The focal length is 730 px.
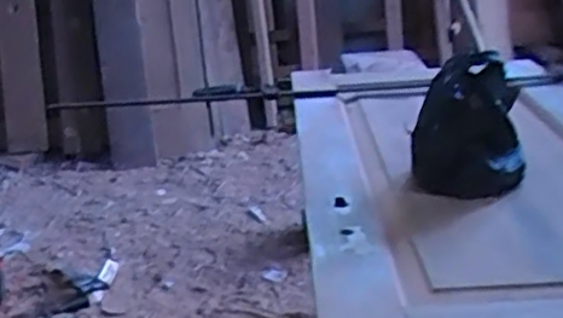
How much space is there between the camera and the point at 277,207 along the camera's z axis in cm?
260.6

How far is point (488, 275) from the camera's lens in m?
0.82

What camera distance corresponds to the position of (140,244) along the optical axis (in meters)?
2.52

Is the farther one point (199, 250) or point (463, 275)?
point (199, 250)

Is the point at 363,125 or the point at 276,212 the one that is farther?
the point at 276,212

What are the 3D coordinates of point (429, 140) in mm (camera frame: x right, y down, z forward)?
(199, -24, 992)

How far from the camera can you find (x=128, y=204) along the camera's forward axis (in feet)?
9.31

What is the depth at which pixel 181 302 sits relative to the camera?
83.57 inches

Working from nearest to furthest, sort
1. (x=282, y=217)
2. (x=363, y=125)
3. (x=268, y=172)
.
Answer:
(x=363, y=125) → (x=282, y=217) → (x=268, y=172)

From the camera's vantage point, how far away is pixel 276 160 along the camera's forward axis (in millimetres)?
2983

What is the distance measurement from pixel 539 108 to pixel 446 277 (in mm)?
685

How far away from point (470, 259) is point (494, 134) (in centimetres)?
21.8

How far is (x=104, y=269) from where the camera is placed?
7.637 feet

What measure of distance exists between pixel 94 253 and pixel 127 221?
26.4 cm

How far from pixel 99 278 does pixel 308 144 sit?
3.950ft

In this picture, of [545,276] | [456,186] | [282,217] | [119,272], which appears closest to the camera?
[545,276]

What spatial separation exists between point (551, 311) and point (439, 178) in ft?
0.97

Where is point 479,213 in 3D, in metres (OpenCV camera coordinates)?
(0.257, 0.071, 0.957)

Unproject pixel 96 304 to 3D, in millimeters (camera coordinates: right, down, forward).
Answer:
(-539, 421, 2123)

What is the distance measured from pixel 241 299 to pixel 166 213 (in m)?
0.75

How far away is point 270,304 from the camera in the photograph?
207.5cm

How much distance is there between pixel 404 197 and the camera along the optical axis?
999 mm

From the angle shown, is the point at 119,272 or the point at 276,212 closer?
the point at 119,272
